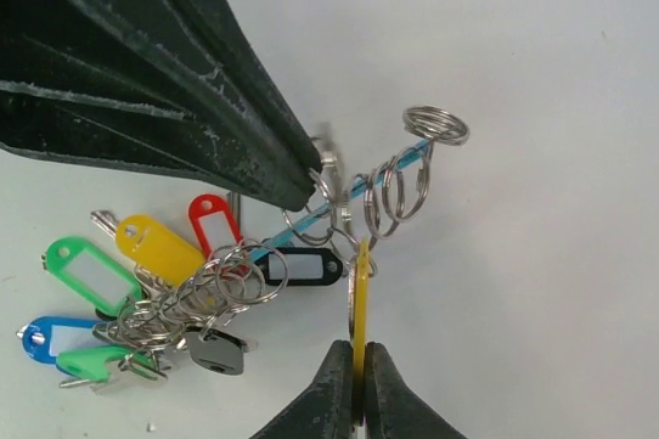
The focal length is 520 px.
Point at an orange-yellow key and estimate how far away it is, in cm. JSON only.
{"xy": [151, 246], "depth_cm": 25.9}
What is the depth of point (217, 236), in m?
0.283
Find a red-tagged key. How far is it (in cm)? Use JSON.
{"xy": [212, 221], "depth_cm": 28.4}
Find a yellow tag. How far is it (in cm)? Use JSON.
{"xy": [359, 367], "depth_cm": 12.2}
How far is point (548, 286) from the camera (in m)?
0.368
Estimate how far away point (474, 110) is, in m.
0.378
